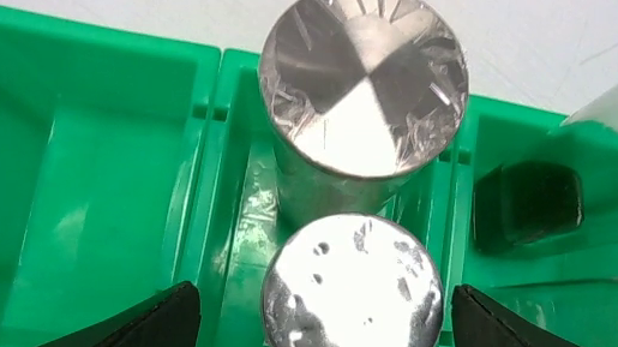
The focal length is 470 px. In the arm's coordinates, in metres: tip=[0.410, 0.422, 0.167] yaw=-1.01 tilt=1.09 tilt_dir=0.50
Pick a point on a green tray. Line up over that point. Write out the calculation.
Green tray: pixel (119, 163)
Where the gripper would land: (324, 294)
Offset right in the image ≈ -0.118 m
Offset up in the image ≈ 0.090 m
Image right, in the arm's axes = (cos(yaw), sin(yaw)) = (cos(-1.01), sin(-1.01)) = (0.532, -0.847)
Image up, in the arm's axes = (-sin(yaw), cos(yaw)) = (0.847, 0.532)
Move = offset right * image right + offset up * image up = -0.118 * (0.532, -0.847) + 0.090 * (0.847, 0.532) = (0.013, 0.148) m
New position = tip + move = (0.410, 0.422) + (0.013, 0.148) = (0.423, 0.570) m
Distance to move = sqrt(0.013^2 + 0.148^2) = 0.149 m
Lined up already (within 0.02 m)? 0.149 >= 0.02, so no
